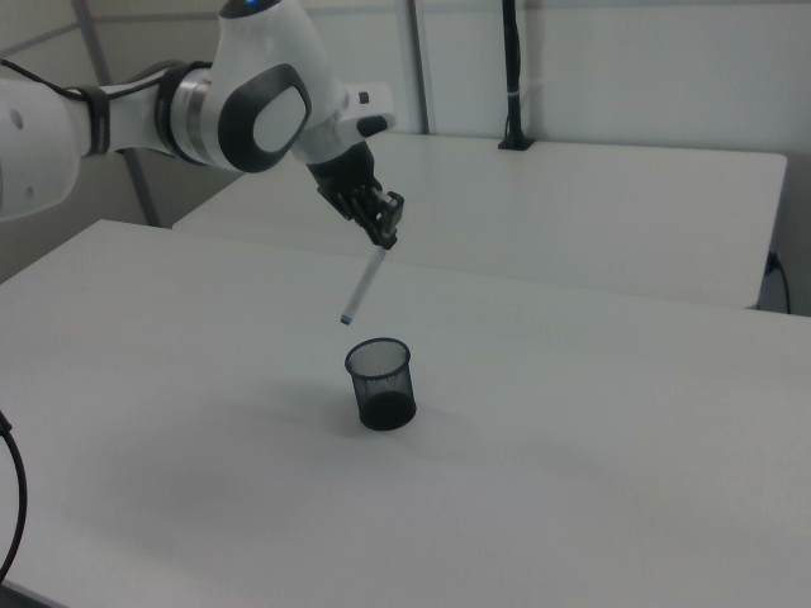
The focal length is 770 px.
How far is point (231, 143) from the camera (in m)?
0.734
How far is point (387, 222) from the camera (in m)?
0.935
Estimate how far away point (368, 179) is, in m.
0.901
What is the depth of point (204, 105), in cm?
73.5
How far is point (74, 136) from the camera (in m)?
0.608
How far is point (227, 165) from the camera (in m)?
0.761
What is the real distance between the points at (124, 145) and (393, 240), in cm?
35.7
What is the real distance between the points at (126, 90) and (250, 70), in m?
0.132
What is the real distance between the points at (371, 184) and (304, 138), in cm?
11.0
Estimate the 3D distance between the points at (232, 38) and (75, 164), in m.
0.215
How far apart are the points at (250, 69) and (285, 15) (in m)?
0.064
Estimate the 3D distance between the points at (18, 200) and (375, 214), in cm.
45.3
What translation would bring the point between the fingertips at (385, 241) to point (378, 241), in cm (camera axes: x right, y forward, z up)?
-1.0, 0.2, 0.0
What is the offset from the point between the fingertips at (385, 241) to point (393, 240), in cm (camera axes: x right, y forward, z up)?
1.0, -2.0, 0.0
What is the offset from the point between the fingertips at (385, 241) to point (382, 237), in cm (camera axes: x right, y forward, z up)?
-0.4, -3.0, 0.2
